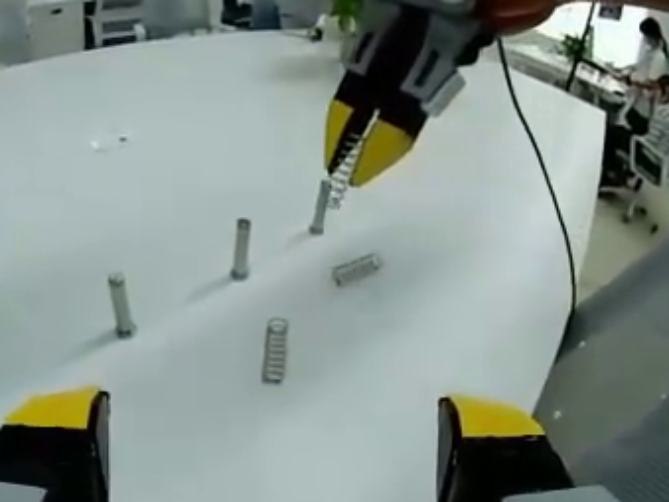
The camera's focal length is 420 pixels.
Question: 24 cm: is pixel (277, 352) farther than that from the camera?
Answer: Yes.

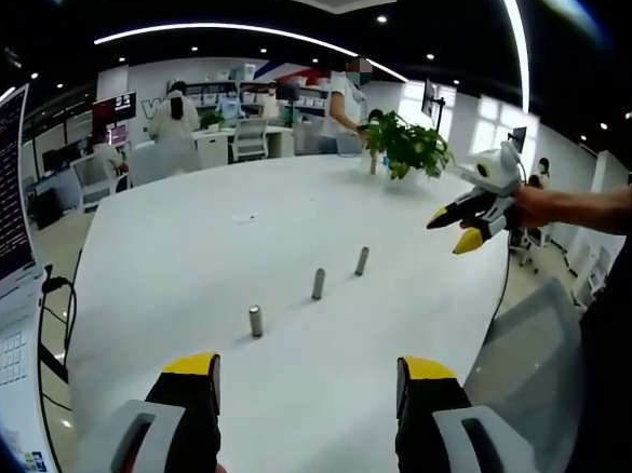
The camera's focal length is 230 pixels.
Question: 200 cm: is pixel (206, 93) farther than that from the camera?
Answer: Yes.

